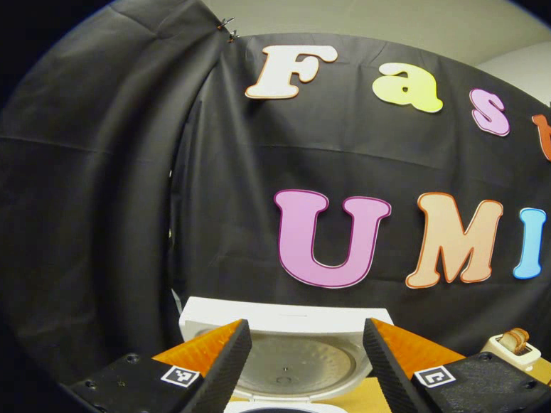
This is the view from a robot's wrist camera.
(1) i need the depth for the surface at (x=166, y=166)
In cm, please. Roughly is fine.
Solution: 56 centimetres.
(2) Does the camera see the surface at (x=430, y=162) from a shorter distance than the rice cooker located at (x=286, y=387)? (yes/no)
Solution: No.
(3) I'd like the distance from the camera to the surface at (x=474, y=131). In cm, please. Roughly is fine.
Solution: 46 centimetres.
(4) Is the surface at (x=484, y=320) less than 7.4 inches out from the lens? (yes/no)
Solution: No.
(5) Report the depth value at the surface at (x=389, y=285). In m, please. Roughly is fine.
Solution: 0.50 metres.
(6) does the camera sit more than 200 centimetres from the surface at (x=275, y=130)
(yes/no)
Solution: No.
